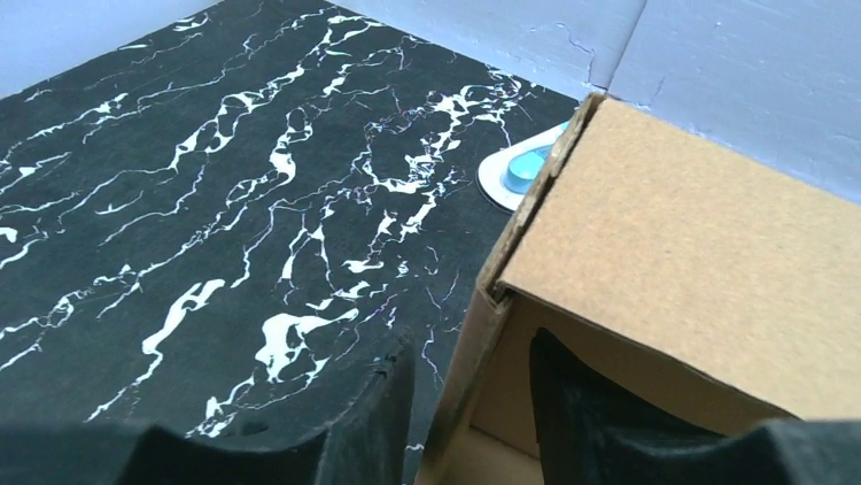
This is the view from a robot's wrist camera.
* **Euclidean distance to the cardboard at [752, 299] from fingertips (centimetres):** 7.9
